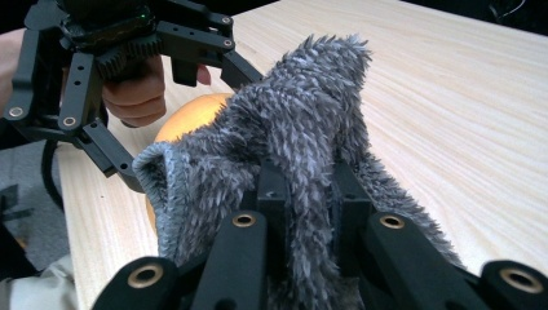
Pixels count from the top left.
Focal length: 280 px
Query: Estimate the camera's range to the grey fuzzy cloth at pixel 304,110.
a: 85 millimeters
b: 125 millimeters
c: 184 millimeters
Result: a
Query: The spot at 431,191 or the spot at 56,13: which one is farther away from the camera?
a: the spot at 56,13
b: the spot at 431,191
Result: b
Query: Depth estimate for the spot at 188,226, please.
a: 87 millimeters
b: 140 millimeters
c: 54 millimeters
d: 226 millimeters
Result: a
